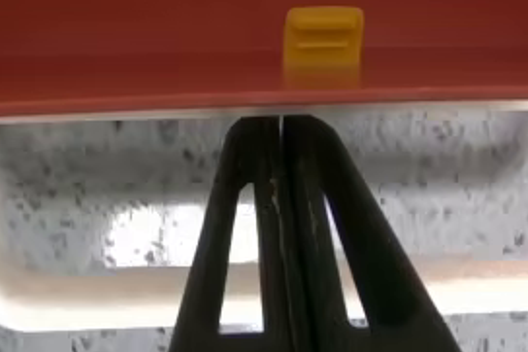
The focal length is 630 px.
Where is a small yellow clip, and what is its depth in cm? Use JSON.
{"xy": [321, 26], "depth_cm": 12.9}
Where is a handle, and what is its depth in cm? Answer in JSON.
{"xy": [35, 302], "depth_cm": 16.9}
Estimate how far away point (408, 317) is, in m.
0.08
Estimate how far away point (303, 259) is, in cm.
9.3
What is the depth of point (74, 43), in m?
0.15
